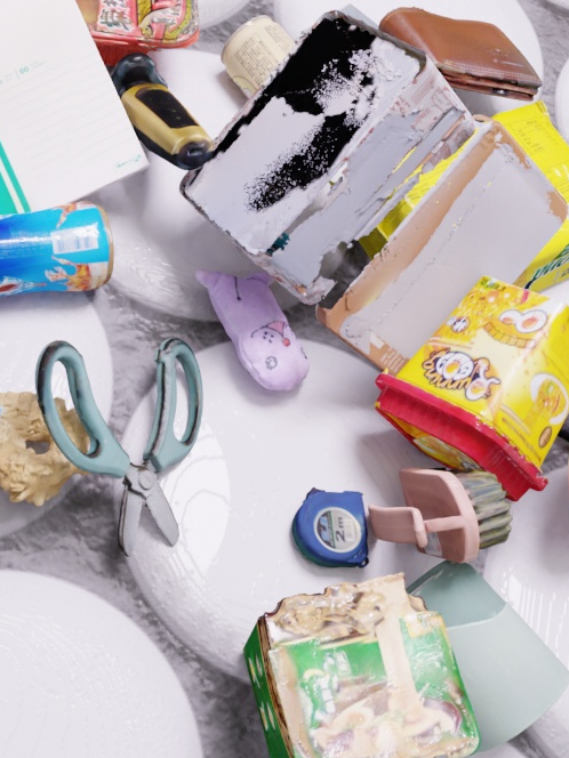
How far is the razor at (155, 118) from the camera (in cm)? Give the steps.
Opposite edges: (118, 61), (197, 167)
Physical size parallel to the image plane ≈ 10.2 cm
Size in the image = √((197 − 118)² + (167 − 61)²) = 132 px
Focal length ≈ 1050 px
Distance = focal length × physical size ÷ size in the image = 1050 × 10.2 ÷ 132 = 81.1 cm
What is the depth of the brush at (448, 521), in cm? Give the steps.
Opposite edges: (367, 512), (511, 519)
Physical size parallel to the image plane ≈ 9.7 cm
Size in the image = √((511 − 367)² + (519 − 512)²) = 144 px
Distance = focal length × physical size ÷ size in the image = 1050 × 9.7 ÷ 144 = 70.7 cm
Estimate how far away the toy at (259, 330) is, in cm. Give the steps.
Opposite edges: (228, 275), (289, 391)
Physical size parallel to the image plane ≈ 10.0 cm
Size in the image = √((289 − 228)² + (391 − 275)²) = 131 px
Distance = focal length × physical size ÷ size in the image = 1050 × 10.0 ÷ 131 = 80.2 cm
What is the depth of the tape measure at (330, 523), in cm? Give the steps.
Opposite edges: (330, 491), (330, 568)
Physical size parallel to the image plane ≈ 5.5 cm
Size in the image = 568 − 491 = 77 px
Distance = focal length × physical size ÷ size in the image = 1050 × 5.5 ÷ 77 = 75.0 cm
